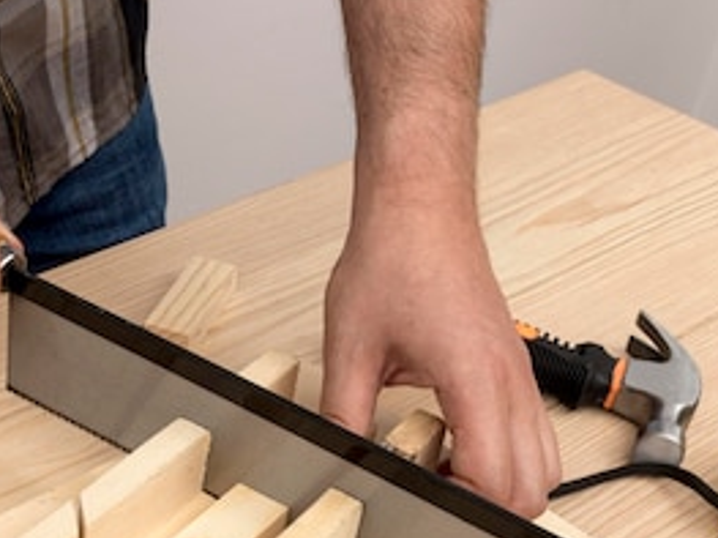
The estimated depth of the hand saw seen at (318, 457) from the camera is 103 centimeters.
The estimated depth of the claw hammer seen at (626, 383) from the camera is 119 centimeters.
